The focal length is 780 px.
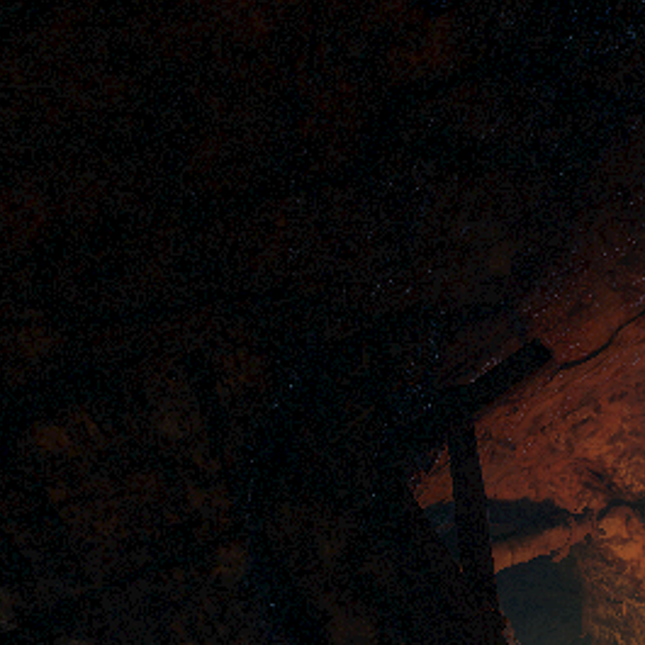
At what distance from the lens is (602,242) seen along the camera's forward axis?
4884 mm

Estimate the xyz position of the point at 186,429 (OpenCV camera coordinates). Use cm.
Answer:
(-63, 54, 392)

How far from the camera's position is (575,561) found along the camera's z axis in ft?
27.5

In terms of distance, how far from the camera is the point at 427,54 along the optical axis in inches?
125

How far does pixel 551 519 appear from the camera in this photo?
8153 mm

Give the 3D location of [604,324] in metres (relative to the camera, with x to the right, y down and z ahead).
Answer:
(2.23, 0.02, 5.92)

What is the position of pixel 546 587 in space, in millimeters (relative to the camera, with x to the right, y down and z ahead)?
(2703, 3205, 8755)

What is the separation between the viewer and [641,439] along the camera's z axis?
8.04 metres

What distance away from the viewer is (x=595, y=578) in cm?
818

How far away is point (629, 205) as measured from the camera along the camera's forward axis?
4.74 metres

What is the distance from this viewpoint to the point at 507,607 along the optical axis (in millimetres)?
9671

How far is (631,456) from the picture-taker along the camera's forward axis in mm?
7967
